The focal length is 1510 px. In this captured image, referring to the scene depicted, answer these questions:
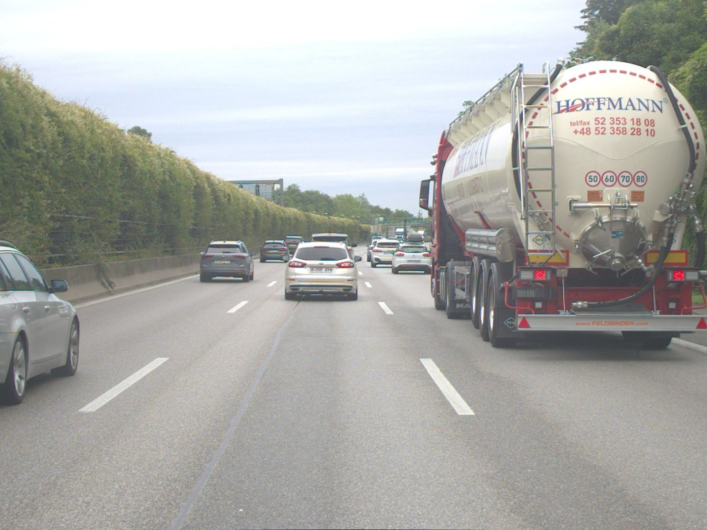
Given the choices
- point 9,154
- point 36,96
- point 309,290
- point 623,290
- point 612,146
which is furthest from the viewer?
point 309,290

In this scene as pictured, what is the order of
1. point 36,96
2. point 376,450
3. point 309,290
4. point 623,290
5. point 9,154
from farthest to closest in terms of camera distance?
1. point 309,290
2. point 36,96
3. point 9,154
4. point 623,290
5. point 376,450

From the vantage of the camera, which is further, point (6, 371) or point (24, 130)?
point (24, 130)

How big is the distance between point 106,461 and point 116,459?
8.6 inches

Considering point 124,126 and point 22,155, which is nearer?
point 22,155

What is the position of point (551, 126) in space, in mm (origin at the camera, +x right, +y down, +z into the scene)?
(2310, -1603, 17652)

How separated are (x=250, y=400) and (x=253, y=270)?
37.4m

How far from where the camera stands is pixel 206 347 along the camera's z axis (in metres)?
20.9

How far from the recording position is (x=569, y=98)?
17.7 metres

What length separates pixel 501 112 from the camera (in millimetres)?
22889

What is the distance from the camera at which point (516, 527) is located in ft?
26.7

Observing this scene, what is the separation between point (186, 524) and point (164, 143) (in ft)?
157

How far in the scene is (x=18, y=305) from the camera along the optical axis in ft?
44.3

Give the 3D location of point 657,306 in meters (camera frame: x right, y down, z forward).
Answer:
(3.59, 0.48, 17.89)

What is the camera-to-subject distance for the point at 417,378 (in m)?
16.7

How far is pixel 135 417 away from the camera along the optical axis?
12777mm

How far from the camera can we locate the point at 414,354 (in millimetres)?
19841

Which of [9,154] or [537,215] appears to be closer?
[537,215]

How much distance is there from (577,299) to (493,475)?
27.8 ft

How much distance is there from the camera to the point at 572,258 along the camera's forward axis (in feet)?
59.6

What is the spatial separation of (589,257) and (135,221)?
30112 millimetres

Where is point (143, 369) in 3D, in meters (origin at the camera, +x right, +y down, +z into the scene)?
(-2.43, 1.19, 17.49)

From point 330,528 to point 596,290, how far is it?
13.5m
